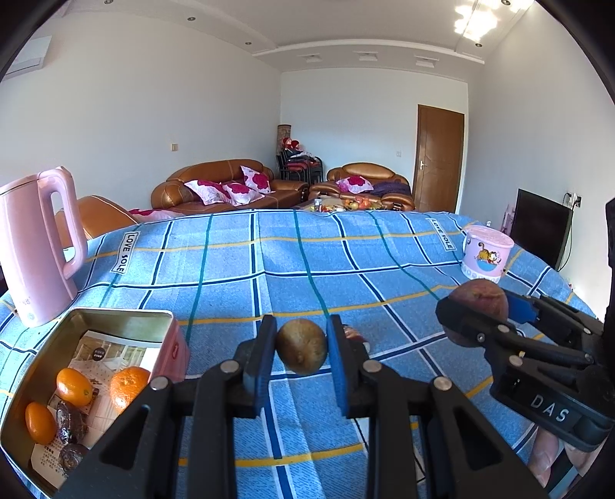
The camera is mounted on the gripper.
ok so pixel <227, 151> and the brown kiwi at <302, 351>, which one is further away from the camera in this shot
pixel <227, 151>
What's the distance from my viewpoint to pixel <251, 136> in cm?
337.6
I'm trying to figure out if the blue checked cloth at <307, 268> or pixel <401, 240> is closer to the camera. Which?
blue checked cloth at <307, 268>
